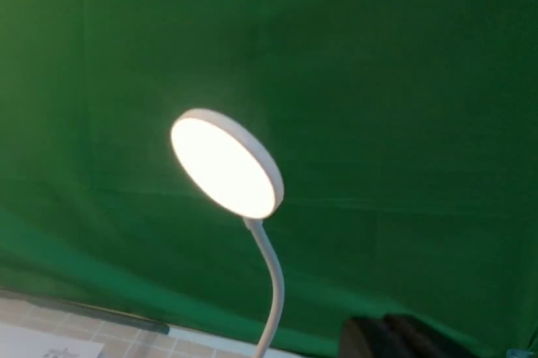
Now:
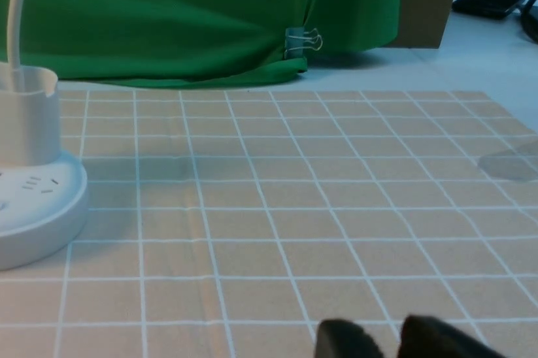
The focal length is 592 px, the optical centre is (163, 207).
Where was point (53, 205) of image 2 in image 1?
out of view
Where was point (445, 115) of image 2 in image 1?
out of view
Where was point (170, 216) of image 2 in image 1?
out of view
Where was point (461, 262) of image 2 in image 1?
out of view
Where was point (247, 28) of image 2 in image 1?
[466, 339]
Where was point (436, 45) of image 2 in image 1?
out of view
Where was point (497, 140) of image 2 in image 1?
out of view
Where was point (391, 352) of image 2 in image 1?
out of view
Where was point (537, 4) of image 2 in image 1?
out of view
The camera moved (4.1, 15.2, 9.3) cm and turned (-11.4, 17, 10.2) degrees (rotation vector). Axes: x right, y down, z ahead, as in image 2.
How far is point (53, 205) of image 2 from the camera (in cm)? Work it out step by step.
Match in image 1: out of view, so can't triangulate
Depth by eye ≈ 38.4 cm
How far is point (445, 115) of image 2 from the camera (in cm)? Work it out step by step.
Match in image 1: out of view, so can't triangulate
Depth by eye ≈ 58.3 cm
